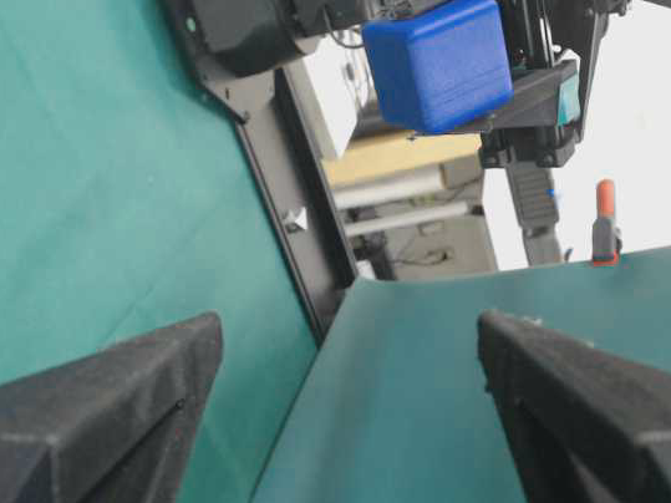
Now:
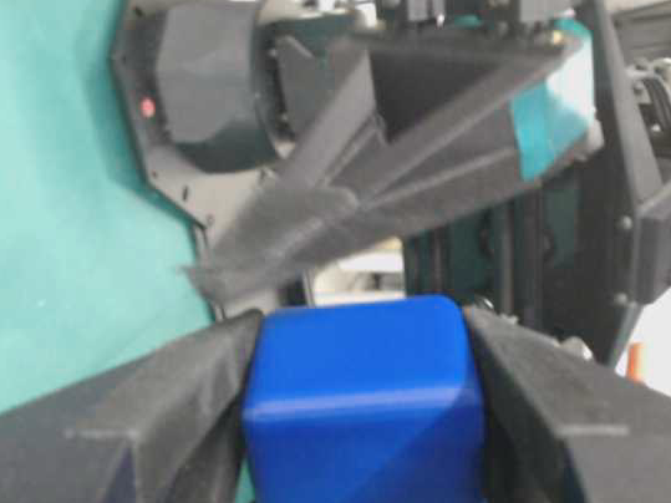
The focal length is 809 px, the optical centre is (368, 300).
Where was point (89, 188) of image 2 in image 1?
[160, 92]
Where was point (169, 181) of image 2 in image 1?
[215, 83]
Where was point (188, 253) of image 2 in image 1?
[235, 145]
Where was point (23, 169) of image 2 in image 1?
[116, 76]
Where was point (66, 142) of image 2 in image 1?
[139, 56]
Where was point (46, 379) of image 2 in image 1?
[160, 239]
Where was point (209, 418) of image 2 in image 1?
on the gripper
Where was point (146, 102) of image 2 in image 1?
[189, 20]
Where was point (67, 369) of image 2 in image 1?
[172, 233]
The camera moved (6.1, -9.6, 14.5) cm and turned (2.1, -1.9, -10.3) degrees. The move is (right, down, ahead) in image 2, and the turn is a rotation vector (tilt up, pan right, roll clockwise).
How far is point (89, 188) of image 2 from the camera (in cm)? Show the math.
Match in image 1: (160, 92)
Lens distortion: small
Corrected for the turn = (160, 92) rotated by (-2.1, 1.9, 10.3) degrees = (227, 94)
Parallax in x = 227 − 89 = 138 px
Pixels from centre = 227 − 368 = -141 px
Depth = (focal length × move right − pixels from centre × move ahead) ÷ parallax = (809 × 6.1 − (-141) × 14.5) ÷ 138 = (4934.9 − (-2044.5)) ÷ 138 = 6979.4 ÷ 138 = 50.6 cm
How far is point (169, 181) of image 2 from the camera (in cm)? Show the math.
Match in image 1: (215, 83)
Lens distortion: small
Corrected for the turn = (215, 83) rotated by (-2.1, 1.9, 10.3) degrees = (282, 94)
Parallax in x = 282 − 169 = 113 px
Pixels from centre = 282 − 368 = -86 px
Depth = (focal length × move right − pixels from centre × move ahead) ÷ parallax = (809 × 6.1 − (-86) × 14.5) ÷ 113 = (4934.9 − (-1247)) ÷ 113 = 6181.9 ÷ 113 = 54.7 cm
